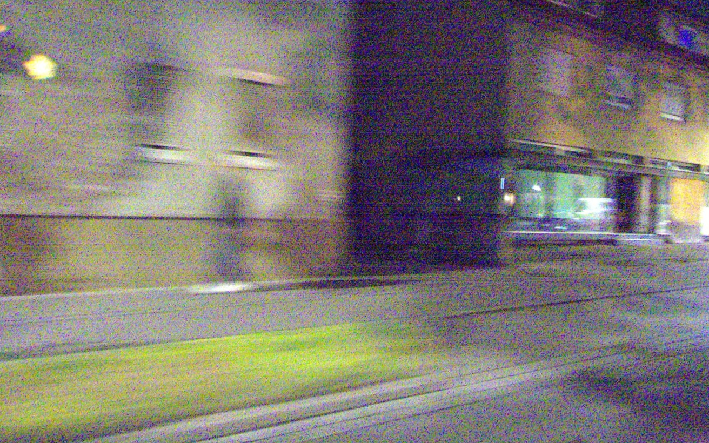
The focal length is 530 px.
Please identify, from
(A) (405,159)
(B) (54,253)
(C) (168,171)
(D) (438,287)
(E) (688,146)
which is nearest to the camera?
(B) (54,253)

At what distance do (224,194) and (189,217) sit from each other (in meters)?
0.78

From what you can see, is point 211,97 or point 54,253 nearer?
point 54,253

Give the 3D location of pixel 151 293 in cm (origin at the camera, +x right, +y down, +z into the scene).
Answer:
(-284, 96, 722)

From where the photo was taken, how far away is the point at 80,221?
7.24 m

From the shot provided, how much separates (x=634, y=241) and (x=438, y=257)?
9.00 m

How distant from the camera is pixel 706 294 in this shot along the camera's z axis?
9.48m

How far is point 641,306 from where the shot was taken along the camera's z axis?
820cm

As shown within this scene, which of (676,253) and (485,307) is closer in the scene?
(485,307)

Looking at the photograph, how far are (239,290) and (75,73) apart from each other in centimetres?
375

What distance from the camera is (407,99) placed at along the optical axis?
21.3 meters

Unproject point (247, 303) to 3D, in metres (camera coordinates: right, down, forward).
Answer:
(-1.41, 1.02, 6.86)

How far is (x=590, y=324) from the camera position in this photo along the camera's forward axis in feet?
22.8

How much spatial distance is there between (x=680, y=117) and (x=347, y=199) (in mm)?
14343

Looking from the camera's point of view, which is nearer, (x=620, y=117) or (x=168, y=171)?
(x=168, y=171)

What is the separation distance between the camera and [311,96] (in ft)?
30.6

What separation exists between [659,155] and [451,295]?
19.1 meters

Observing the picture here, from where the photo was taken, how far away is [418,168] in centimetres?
2038

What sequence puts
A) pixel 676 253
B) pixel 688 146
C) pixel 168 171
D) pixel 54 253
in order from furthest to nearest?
pixel 688 146 > pixel 676 253 > pixel 168 171 > pixel 54 253

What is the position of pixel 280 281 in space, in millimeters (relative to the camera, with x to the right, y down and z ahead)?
(-1238, 940, 8691)

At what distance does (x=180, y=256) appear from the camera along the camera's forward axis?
8099mm

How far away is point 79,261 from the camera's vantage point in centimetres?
726

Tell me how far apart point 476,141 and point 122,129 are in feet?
43.9
